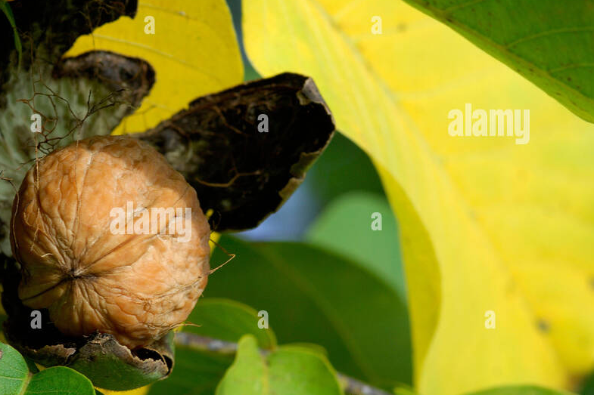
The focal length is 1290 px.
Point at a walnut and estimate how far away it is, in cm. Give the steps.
Position in the image: (110, 241)
Endpoints: (54, 152), (166, 333)
Size in the image = √((166 − 54)² + (333 − 152)²) = 213 px
Actual size ≈ 3.8 cm
Distance = focal length × actual size ÷ size in the image = 1290 × 3.8 ÷ 213 = 23.0 cm
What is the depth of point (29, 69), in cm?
24.3
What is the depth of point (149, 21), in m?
0.275
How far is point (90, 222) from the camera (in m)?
0.228
